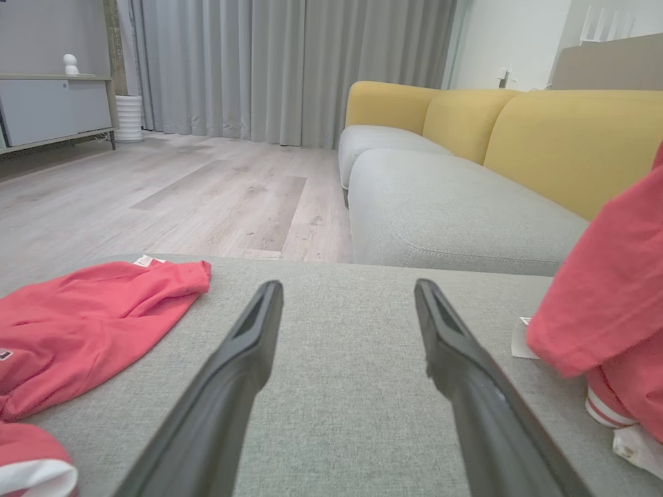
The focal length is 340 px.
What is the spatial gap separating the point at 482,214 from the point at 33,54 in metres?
2.911

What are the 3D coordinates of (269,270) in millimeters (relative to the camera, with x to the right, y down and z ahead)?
(-71, 26, 394)

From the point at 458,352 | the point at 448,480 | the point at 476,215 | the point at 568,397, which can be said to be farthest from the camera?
the point at 476,215

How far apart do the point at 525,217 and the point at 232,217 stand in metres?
1.218

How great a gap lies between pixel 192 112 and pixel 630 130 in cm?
368.4

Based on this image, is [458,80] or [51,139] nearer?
[51,139]

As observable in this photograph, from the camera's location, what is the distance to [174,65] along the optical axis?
3378 mm

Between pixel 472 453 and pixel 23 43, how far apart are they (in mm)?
3094

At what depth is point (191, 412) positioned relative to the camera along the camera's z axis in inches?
2.46

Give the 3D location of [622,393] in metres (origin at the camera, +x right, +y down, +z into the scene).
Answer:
(0.180, 0.090, 0.190)

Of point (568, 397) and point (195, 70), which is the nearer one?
point (568, 397)

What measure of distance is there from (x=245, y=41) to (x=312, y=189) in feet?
6.962

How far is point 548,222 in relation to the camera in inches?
27.80

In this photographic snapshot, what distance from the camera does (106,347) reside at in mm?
234

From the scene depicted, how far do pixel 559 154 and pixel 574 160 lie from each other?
8.4 centimetres

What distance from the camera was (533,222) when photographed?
0.693 meters

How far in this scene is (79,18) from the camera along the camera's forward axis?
2.512 m

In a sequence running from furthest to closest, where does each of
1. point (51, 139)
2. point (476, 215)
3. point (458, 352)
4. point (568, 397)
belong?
1. point (51, 139)
2. point (476, 215)
3. point (568, 397)
4. point (458, 352)

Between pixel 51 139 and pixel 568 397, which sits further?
pixel 51 139

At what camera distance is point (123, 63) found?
9.286 feet

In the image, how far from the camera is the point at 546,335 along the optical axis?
22.8 cm

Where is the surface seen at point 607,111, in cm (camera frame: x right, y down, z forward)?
(75.8, -37.9, 88.5)

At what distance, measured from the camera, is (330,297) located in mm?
339
